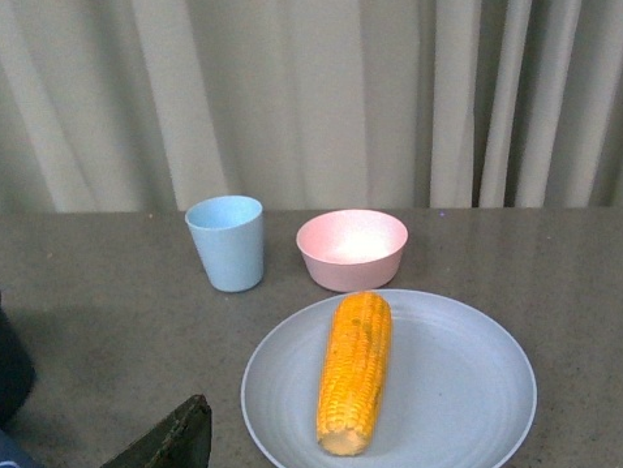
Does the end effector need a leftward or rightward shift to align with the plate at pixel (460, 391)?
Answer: Right.
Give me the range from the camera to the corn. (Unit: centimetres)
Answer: ~37.5 cm.
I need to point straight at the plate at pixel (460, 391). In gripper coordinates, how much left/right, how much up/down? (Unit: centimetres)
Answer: 5.5 cm right, 21.0 cm down.
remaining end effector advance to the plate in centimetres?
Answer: ~24.6 cm.
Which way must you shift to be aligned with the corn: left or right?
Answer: Left.
